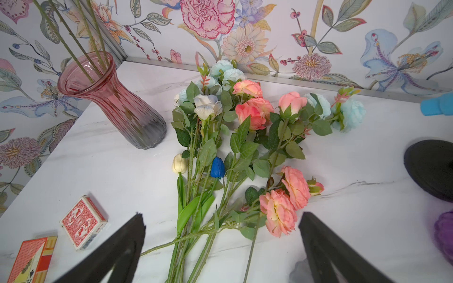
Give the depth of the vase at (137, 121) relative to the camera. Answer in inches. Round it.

15 in

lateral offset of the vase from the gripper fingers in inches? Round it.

8 in left

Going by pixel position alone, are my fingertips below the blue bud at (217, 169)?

yes

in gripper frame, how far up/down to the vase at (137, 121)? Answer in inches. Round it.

2 in down

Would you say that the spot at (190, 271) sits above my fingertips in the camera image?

no

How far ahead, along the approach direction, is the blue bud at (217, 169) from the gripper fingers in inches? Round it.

8 in

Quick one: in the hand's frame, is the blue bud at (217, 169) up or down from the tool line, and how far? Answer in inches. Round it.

5 in down

